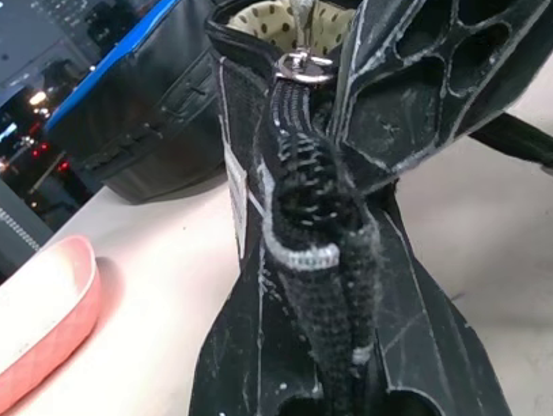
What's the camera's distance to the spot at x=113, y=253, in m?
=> Around 0.432 m
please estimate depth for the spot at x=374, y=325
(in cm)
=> Around 6.3 cm
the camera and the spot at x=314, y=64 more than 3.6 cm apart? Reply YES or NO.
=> YES
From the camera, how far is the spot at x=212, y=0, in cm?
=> Around 37.2 cm
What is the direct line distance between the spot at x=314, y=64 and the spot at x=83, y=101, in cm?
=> Around 34.2 cm
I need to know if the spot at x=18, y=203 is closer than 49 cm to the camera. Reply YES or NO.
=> NO
